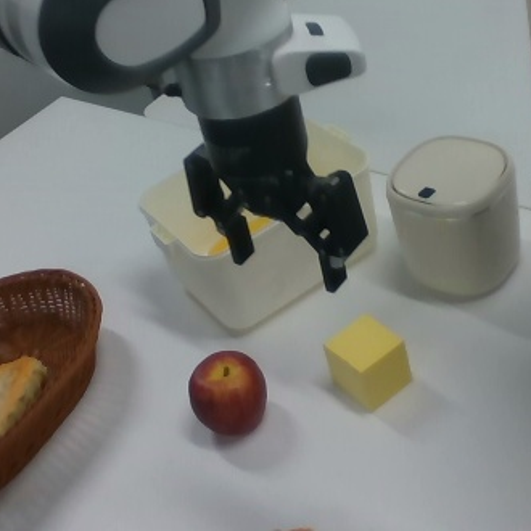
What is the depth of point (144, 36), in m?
0.57
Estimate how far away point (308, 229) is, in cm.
71.7
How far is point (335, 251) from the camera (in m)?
0.72
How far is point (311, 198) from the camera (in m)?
0.74
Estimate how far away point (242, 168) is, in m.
0.69
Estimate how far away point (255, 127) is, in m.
0.67
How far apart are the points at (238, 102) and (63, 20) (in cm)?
14.3
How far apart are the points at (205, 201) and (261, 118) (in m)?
0.13
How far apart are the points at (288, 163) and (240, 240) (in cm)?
12.7
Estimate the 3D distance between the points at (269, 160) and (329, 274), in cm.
11.1
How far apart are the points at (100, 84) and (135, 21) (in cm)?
4.5
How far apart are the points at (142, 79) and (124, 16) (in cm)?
5.0
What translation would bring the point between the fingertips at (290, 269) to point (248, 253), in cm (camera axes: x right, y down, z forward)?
-3.5, -1.0, 2.4
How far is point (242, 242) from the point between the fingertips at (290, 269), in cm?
4.7
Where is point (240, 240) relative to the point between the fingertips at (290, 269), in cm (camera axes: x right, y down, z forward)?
-4.1, -2.2, 1.2
